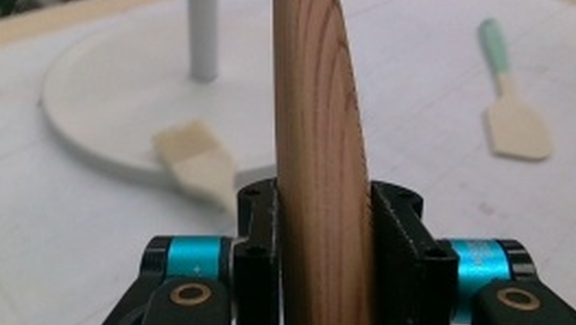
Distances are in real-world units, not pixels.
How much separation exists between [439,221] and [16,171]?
0.766ft

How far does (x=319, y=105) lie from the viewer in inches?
3.44

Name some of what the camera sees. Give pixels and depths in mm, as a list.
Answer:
- handle (319, 155): 83 mm

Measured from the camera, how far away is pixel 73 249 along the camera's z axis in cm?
22.0

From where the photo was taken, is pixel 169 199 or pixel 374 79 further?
pixel 374 79

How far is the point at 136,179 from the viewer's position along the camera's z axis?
0.843 ft

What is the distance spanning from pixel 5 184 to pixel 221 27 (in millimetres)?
207

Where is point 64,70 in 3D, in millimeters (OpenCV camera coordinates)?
(-151, -62, 321)

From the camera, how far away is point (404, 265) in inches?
2.69

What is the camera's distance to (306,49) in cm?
9.3

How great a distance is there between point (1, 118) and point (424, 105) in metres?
0.281

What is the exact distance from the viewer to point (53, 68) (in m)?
0.323

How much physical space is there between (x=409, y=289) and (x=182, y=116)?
0.242m

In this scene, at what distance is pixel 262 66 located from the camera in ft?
1.133

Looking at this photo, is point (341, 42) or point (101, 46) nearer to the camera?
point (341, 42)

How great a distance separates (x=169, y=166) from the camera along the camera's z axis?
9.63 inches

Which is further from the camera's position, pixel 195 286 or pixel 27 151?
pixel 27 151

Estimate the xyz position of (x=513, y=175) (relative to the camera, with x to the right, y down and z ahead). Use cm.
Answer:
(13.8, 0.8, 29.1)
